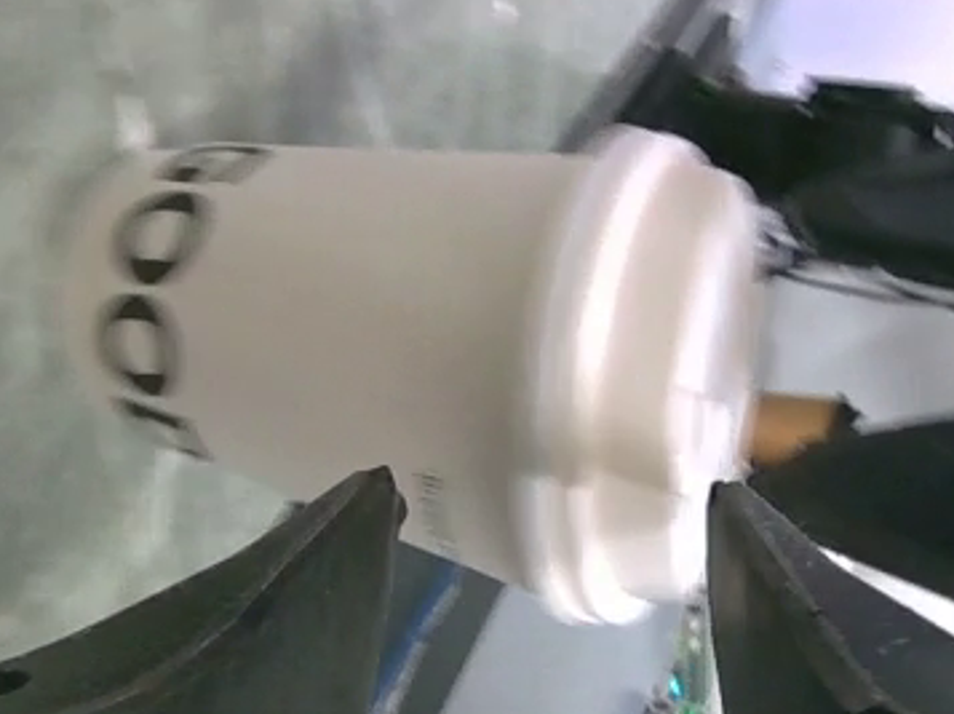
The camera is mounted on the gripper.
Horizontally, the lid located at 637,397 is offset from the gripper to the right.
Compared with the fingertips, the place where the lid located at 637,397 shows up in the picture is higher.
